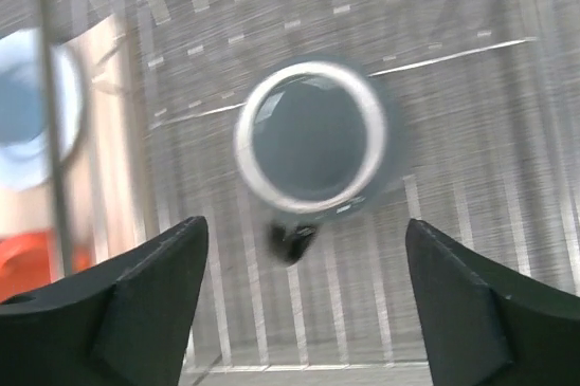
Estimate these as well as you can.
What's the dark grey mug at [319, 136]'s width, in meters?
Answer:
0.080
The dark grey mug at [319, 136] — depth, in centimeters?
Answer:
19.9
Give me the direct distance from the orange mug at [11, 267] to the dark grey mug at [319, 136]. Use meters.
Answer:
0.247
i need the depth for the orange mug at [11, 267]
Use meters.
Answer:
0.289
